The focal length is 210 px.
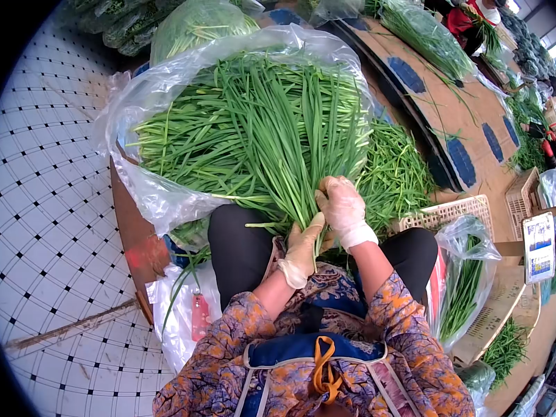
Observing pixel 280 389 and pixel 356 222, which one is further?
pixel 356 222

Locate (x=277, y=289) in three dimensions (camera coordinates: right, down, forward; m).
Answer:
(-0.003, 0.137, 0.345)

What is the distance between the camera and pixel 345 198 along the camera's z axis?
0.346 meters

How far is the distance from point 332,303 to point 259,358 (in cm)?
22.5

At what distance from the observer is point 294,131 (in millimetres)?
405

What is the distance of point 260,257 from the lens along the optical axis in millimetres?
408

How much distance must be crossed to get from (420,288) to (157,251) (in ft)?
3.056

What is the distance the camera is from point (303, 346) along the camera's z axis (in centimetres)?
23.9

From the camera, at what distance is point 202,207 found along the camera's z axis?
400 mm

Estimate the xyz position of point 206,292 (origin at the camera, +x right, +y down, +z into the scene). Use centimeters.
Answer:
(-20.3, 22.5, 53.5)

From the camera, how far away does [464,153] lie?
0.662m

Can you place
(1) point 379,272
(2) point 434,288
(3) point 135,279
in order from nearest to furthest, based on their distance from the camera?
(1) point 379,272 < (2) point 434,288 < (3) point 135,279

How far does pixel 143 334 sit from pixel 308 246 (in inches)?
32.97

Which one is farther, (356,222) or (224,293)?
(224,293)

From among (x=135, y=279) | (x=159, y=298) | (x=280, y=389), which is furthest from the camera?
(x=135, y=279)

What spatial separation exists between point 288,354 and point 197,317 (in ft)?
1.529

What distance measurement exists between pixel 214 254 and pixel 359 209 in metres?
0.299

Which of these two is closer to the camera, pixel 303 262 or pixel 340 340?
pixel 340 340

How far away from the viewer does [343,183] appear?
0.359 meters

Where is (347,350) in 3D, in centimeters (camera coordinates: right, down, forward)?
(9.0, 19.2, 23.2)

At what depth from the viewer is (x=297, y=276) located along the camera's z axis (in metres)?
0.354

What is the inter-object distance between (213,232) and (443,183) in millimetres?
937

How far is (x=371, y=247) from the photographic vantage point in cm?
31.9
